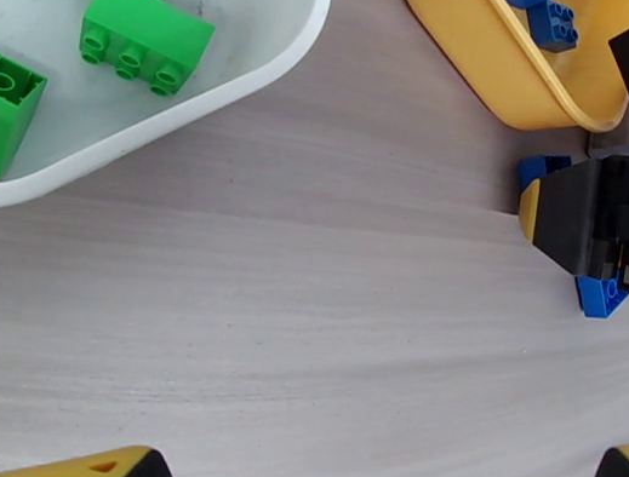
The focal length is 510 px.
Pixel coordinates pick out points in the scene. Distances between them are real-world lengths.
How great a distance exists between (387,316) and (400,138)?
3.59 inches

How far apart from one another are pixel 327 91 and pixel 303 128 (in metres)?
0.024

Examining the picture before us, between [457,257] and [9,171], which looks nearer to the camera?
[9,171]

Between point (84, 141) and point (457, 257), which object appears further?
point (457, 257)

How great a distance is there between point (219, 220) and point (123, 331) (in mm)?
61

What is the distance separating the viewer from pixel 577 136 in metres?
0.344

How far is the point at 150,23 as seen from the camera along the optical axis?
0.532 feet

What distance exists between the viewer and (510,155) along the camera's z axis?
302 mm

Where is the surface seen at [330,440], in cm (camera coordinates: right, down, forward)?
(0.6, 9.5, 22.9)

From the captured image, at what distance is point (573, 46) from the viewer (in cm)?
30.6

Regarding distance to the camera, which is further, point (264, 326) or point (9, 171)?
point (264, 326)

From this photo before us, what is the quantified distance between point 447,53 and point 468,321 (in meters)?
0.151

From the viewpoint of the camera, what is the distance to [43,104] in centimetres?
17.2

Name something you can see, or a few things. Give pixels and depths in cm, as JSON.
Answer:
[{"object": "yellow tray", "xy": [473, 32], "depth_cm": 23.2}]

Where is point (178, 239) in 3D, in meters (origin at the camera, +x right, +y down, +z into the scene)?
(-0.055, 0.000, 0.201)

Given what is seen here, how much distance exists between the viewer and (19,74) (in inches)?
6.31

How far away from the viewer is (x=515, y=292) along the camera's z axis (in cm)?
29.8

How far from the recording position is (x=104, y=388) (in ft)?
0.596
